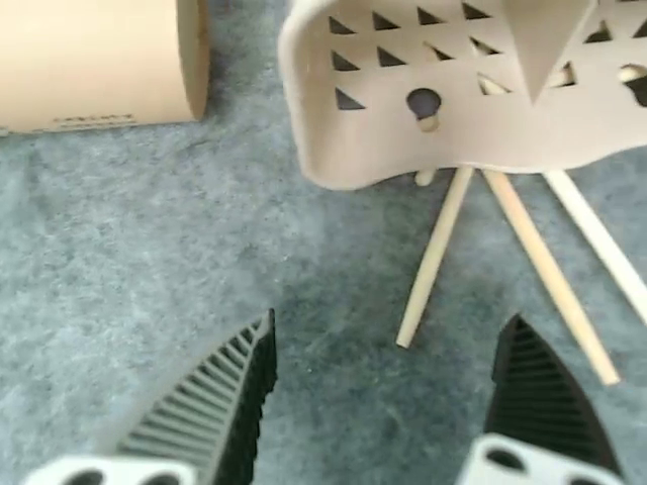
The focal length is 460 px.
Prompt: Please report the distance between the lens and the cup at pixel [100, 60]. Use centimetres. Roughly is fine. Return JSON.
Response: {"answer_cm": 12}

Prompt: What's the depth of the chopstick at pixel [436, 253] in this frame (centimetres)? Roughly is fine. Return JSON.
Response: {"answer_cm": 14}

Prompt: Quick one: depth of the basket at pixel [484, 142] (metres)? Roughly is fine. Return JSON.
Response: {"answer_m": 0.14}

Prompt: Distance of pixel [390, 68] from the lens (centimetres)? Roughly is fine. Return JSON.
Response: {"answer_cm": 15}

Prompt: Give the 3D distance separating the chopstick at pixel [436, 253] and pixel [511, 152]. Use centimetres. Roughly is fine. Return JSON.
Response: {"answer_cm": 4}

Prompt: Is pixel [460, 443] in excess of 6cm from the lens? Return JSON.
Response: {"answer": true}

